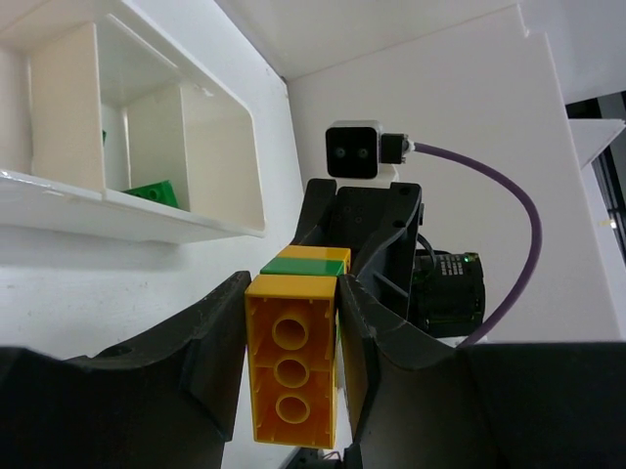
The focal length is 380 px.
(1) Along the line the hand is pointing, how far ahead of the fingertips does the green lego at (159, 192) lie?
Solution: Around 12.5 cm forward.
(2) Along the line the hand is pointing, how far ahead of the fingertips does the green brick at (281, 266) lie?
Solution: Around 0.8 cm forward.
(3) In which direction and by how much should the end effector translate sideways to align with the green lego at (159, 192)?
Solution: Looks like 10.9 cm to the left.
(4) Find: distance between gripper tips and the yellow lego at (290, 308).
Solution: Looks like 2.0 cm.
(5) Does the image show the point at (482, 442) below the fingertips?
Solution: Yes.
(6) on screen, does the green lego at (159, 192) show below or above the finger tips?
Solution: The green lego at (159, 192) appears above the finger tips in the frame.
